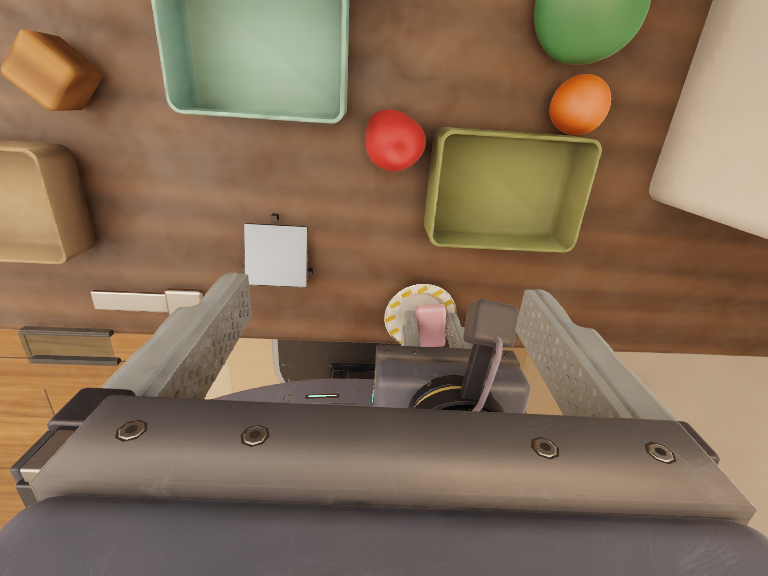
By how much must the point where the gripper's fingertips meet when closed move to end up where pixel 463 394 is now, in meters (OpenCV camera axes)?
(0.048, 0.060, 0.081)

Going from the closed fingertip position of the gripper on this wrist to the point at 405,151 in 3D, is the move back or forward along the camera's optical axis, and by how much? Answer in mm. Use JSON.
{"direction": "forward", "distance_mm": 148}

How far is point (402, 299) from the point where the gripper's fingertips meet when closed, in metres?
0.24

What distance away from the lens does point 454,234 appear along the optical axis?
1.220 feet

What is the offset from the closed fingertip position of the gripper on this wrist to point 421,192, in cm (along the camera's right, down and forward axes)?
(3.4, -9.5, 20.5)

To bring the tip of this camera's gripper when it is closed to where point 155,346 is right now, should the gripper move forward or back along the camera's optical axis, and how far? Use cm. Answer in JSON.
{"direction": "back", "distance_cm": 5.4}

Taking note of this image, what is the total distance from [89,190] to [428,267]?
1.057ft

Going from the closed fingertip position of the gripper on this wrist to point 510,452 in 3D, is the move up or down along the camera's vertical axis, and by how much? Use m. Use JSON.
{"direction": "down", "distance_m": 0.022}

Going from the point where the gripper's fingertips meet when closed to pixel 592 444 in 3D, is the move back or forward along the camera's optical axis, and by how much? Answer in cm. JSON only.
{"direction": "back", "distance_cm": 9.3}

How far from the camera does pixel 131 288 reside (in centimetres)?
40.1

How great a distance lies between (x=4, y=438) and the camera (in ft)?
4.78

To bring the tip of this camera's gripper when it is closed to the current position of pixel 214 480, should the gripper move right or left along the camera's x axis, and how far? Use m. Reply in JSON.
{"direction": "left", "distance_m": 0.027}

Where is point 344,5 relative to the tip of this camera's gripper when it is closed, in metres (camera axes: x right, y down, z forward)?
(-0.028, -0.198, 0.105)

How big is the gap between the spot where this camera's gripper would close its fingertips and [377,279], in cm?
24.2

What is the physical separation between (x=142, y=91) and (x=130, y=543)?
1.238ft

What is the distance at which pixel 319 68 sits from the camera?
1.054 ft

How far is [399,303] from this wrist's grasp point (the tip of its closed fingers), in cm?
24.0

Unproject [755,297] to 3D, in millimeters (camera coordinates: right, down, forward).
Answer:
(402, 10, 428)

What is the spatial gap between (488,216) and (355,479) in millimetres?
347

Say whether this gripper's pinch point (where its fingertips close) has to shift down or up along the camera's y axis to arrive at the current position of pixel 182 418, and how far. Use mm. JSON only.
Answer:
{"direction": "down", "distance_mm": 17}
